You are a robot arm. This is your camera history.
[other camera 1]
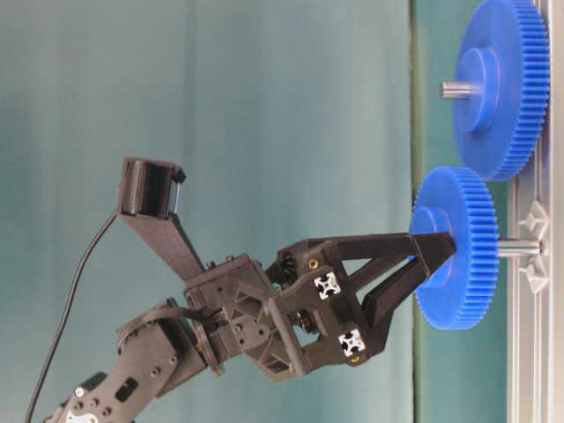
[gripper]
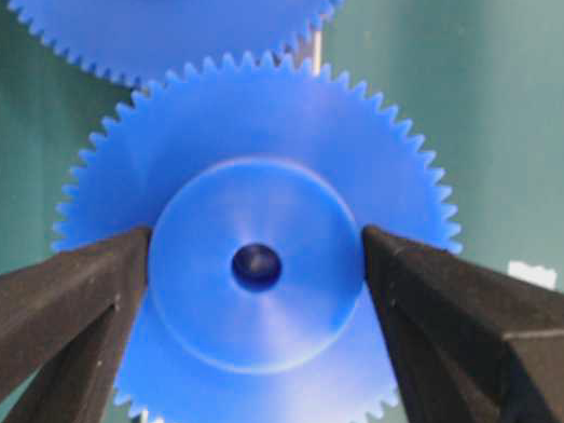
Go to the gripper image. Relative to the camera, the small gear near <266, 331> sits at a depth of 157mm.
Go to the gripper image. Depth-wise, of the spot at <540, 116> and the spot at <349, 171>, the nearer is the spot at <349, 171>.
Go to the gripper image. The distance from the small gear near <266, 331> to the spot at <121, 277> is 38mm.
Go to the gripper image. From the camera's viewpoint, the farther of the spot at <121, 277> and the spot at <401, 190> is the spot at <401, 190>.
